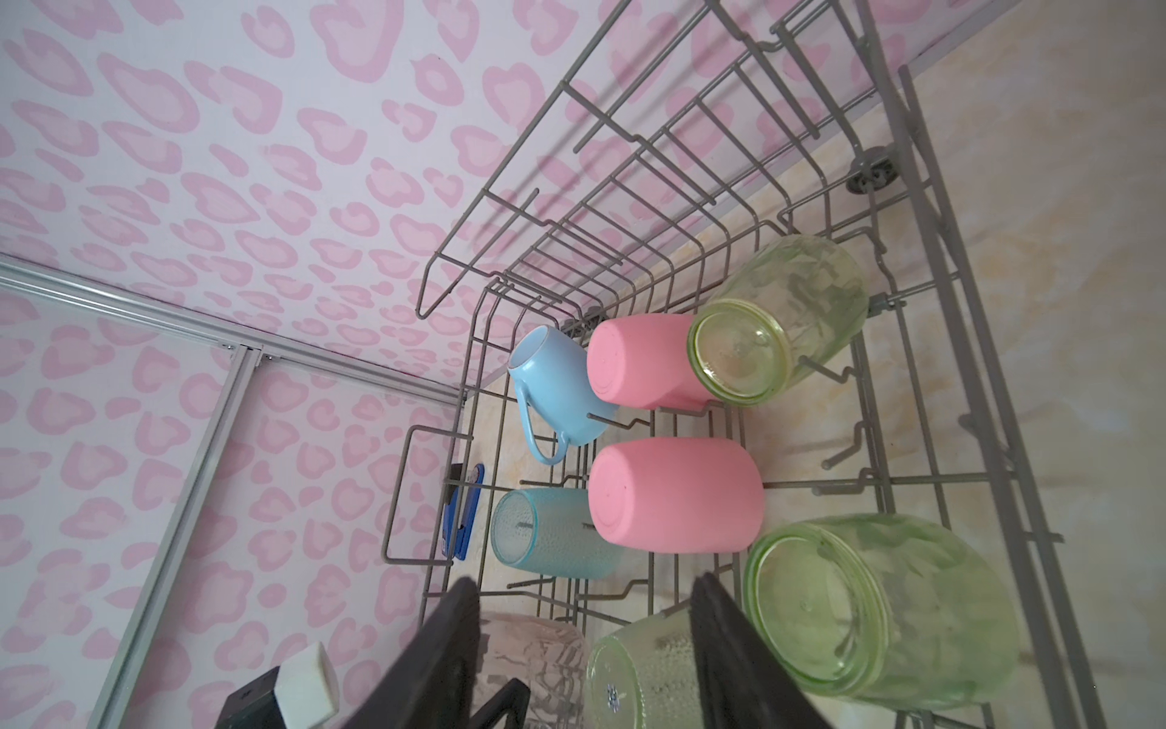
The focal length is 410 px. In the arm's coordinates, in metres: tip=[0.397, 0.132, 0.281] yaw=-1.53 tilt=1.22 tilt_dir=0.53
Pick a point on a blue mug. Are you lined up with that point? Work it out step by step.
Blue mug: pixel (548, 358)
Going straight down, the gripper lands at: (832, 602)
Error right in the picture ≈ -0.193 m
Error up in the picture ≈ 0.194 m
Picture right, in the arm's axes = (cos(yaw), sin(yaw)) = (cos(-1.53), sin(-1.53)) = (0.041, -0.999)
Picture up, in the arm's axes = (-sin(yaw), cos(yaw)) = (0.999, 0.041)
Move = error right × picture right + error up × picture up = -0.193 × (0.041, -0.999) + 0.194 × (0.999, 0.041) = (0.186, 0.201) m
Target = tip + move = (0.397, 0.132) + (0.186, 0.201) = (0.583, 0.333) m
Distance to move = √(0.186² + 0.201²) = 0.274 m
Lined up (within 0.02 m)? 0.274 ≥ 0.02, so no
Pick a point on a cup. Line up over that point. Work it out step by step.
Cup: pixel (674, 492)
Going straight down, the gripper lands at: (832, 602)
Error right in the picture ≈ -0.080 m
Error up in the picture ≈ 0.058 m
Picture right, in the arm's axes = (cos(yaw), sin(yaw)) = (cos(-1.53), sin(-1.53)) = (0.041, -0.999)
Picture up, in the arm's axes = (-sin(yaw), cos(yaw)) = (0.999, 0.041)
Move = error right × picture right + error up × picture up = -0.080 × (0.041, -0.999) + 0.058 × (0.999, 0.041) = (0.055, 0.082) m
Target = tip + move = (0.397, 0.132) + (0.055, 0.082) = (0.452, 0.214) m
Distance to move = √(0.055² + 0.082²) = 0.099 m
Lined up already (within 0.02 m)? 0.099 ≥ 0.02, so no
